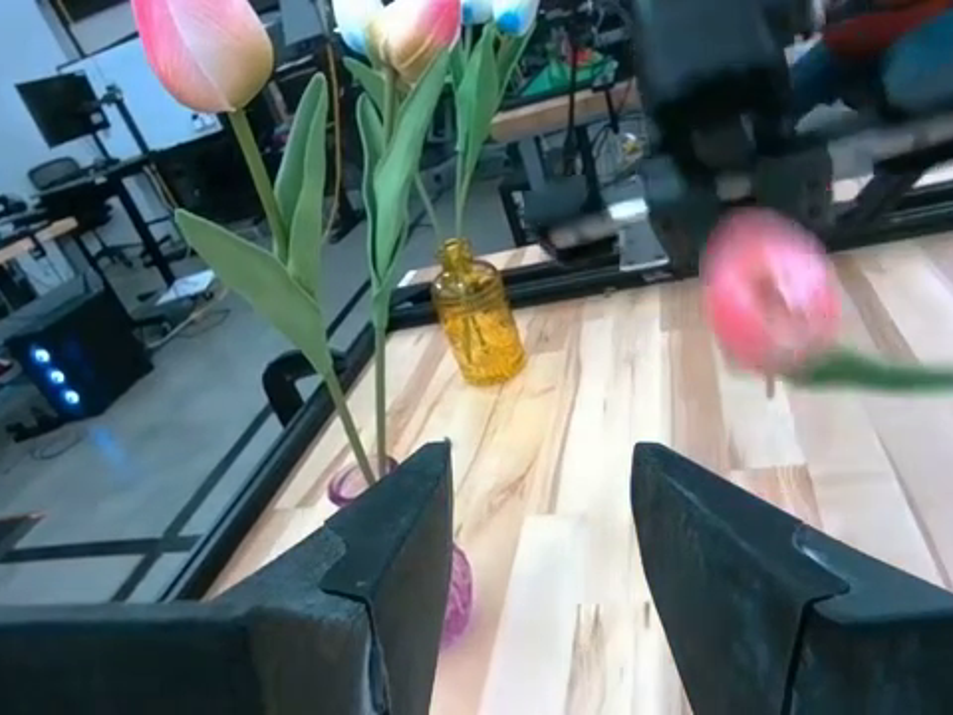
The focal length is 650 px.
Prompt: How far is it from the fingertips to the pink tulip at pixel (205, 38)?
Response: 5.9 inches

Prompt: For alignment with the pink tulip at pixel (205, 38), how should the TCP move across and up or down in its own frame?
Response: 3.4 inches to the left; 3.1 inches up

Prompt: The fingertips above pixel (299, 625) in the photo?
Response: yes

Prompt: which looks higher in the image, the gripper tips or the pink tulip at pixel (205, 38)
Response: the pink tulip at pixel (205, 38)

